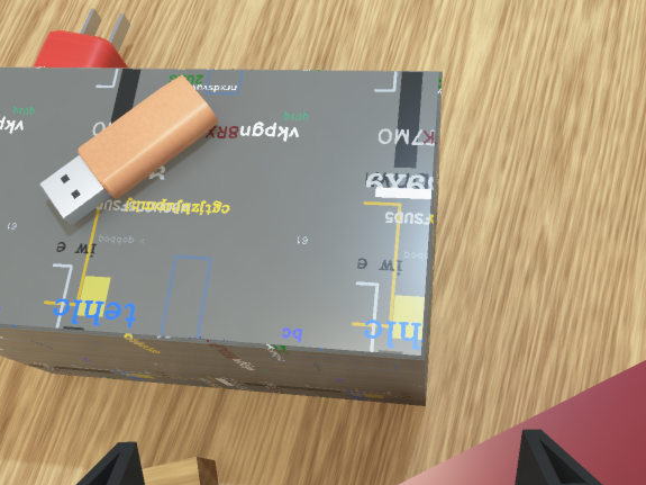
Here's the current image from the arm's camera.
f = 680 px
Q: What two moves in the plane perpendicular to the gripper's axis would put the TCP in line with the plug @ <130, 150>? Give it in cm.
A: 4.6 centimetres to the left, 3.5 centimetres up
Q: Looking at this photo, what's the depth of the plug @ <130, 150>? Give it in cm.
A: approximately 16.1 centimetres
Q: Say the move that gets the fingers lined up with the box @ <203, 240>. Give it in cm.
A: 2.9 centimetres to the left, 1.7 centimetres up
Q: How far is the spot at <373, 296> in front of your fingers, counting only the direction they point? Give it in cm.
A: approximately 4.1 centimetres
